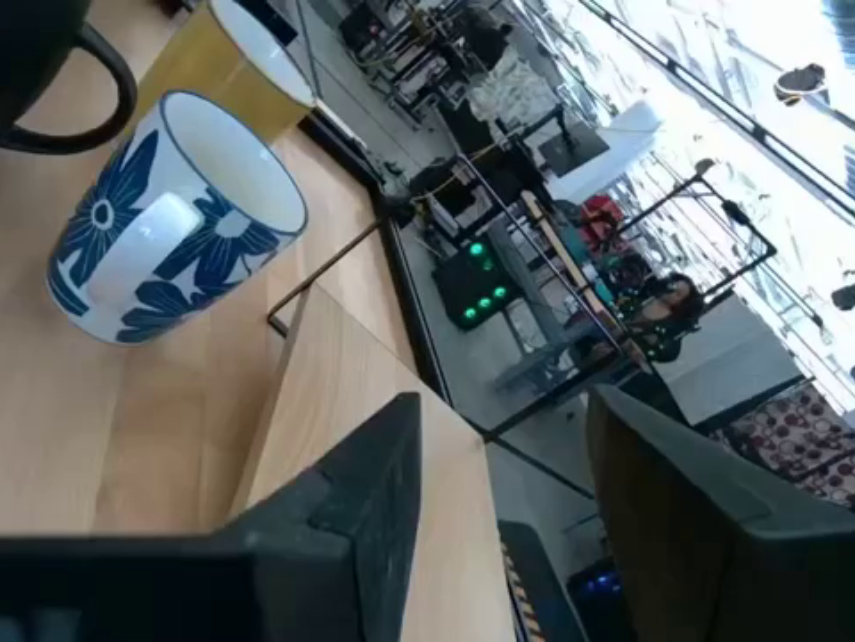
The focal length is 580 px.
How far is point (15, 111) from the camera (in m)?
0.25
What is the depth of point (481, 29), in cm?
419.1
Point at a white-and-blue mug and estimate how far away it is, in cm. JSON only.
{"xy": [191, 213], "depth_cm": 23.4}
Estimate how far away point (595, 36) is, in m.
4.83
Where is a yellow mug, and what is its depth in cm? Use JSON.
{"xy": [227, 61], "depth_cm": 34.2}
